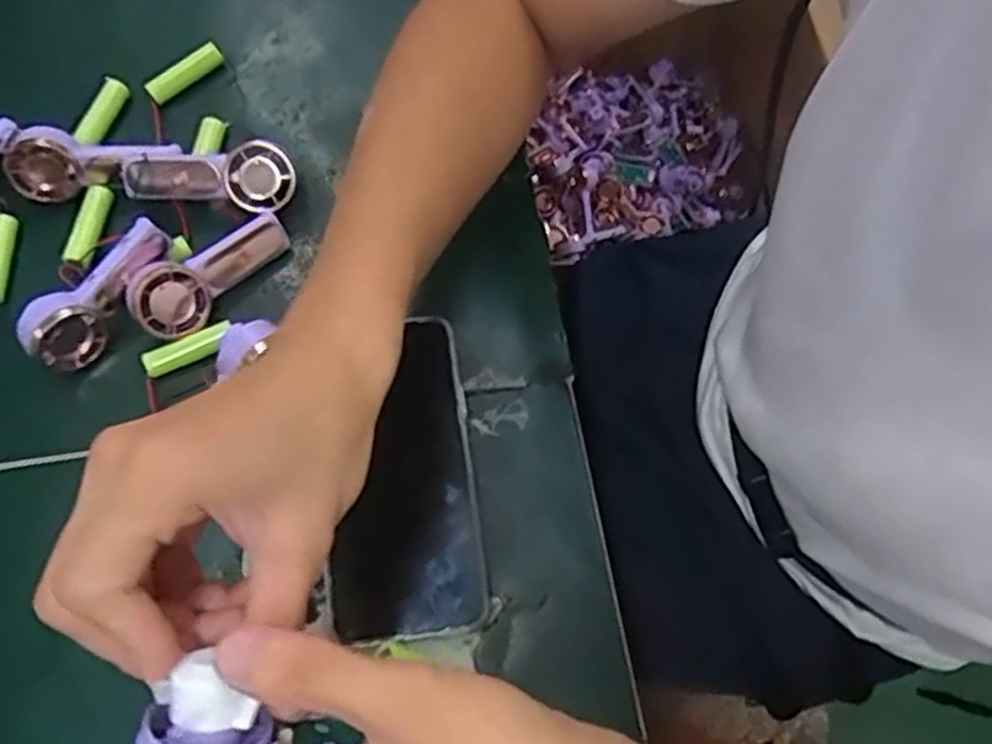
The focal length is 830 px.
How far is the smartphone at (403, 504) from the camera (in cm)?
44.1
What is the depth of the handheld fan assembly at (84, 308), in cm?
45.1
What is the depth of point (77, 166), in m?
0.469
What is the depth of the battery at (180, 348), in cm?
45.7
